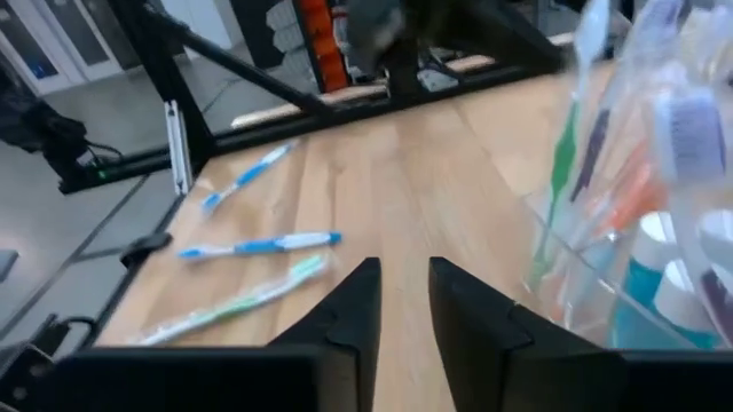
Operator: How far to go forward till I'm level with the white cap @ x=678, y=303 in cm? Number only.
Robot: 3.0
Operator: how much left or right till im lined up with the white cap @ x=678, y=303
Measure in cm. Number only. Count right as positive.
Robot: 11.5
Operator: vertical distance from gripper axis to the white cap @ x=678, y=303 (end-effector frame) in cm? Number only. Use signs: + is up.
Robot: -3.3
